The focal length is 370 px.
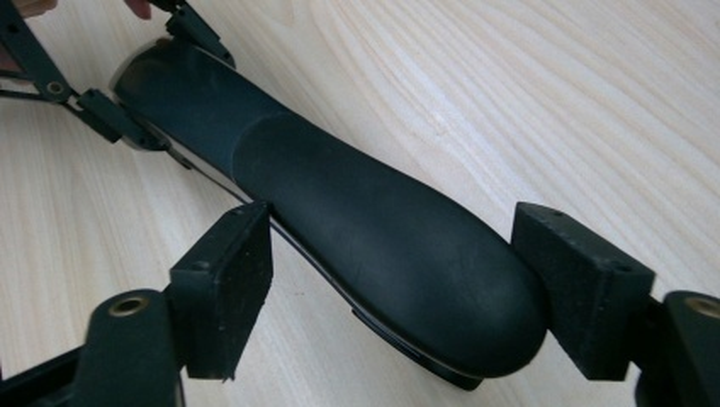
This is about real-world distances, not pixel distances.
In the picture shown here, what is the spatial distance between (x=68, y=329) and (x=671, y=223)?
12.24 inches

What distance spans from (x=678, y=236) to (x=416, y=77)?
153 millimetres

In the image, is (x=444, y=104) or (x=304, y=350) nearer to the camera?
(x=304, y=350)

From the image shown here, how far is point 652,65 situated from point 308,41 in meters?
0.199

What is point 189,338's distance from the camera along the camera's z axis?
0.220 ft

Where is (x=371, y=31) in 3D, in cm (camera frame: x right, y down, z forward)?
(0.7, -11.0, 23.5)

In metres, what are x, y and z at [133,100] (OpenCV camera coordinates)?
(-0.106, -0.048, 0.173)

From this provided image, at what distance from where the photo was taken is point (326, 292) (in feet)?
0.607

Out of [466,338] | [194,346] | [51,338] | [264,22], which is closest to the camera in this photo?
[194,346]

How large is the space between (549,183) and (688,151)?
0.068 m

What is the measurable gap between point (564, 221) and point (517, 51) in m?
0.163

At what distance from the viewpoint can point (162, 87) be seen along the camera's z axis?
16.9 cm

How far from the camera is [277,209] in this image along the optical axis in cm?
11.7

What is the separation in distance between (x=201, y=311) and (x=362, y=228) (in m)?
0.042

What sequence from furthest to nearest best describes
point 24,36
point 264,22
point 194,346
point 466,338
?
point 264,22, point 24,36, point 466,338, point 194,346

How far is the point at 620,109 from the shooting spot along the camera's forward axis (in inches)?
7.60

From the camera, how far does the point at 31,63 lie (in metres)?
0.148

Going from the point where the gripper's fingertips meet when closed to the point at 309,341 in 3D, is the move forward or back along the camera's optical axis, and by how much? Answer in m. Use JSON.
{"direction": "forward", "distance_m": 0.065}

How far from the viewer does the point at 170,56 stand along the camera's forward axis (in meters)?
0.177

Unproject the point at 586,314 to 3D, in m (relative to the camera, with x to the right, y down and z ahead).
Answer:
(0.044, 0.022, 0.071)

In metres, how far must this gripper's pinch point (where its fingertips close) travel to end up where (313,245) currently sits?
0.023

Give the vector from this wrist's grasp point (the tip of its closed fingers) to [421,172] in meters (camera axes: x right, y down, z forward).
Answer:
(0.025, -0.023, 0.086)

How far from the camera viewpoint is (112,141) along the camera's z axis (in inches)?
6.80

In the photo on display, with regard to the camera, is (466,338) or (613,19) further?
(613,19)

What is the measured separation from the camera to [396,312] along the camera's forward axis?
0.089 metres

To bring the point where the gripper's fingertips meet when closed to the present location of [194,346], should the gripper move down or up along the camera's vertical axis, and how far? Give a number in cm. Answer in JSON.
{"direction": "down", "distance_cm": 2.0}
